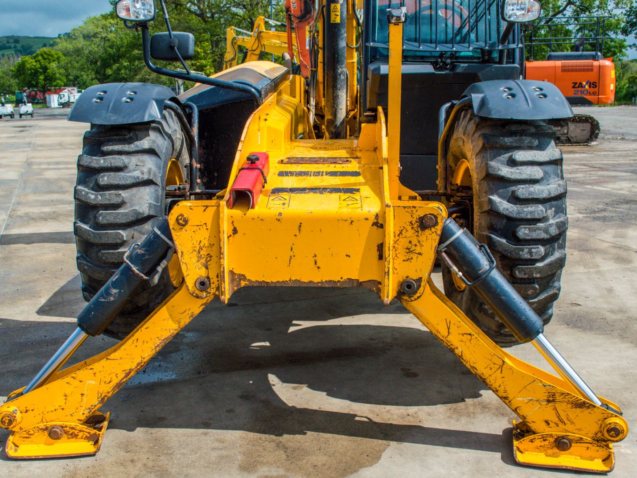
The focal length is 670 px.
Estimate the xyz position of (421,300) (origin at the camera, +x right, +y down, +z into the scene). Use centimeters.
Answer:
(46, 27, 298)

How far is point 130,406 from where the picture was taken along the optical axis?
11.9 feet

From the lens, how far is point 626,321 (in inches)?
196

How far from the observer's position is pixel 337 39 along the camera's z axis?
4.76 m

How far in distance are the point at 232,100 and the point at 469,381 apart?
2522 millimetres

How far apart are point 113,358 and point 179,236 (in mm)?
662

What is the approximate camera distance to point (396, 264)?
293 centimetres

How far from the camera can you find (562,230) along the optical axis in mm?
3454

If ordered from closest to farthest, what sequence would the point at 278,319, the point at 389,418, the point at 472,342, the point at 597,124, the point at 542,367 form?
1. the point at 472,342
2. the point at 389,418
3. the point at 542,367
4. the point at 278,319
5. the point at 597,124

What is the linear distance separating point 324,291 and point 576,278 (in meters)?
2.32

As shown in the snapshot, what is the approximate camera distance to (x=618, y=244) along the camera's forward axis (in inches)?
287

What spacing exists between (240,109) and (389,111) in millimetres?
1874

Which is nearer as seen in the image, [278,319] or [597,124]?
[278,319]

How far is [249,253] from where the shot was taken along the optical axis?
2962mm

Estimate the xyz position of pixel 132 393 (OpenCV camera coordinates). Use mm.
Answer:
(-1070, 884, 3798)

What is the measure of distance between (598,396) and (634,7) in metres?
54.8

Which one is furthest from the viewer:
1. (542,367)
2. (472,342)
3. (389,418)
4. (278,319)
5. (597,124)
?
(597,124)

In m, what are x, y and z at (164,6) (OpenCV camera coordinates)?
(-0.74, -1.12, 3.23)

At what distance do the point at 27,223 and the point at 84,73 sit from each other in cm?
7223

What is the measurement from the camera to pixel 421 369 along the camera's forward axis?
13.5ft

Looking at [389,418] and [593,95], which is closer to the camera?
[389,418]

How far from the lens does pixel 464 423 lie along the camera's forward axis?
11.2ft

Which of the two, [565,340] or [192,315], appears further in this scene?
[565,340]
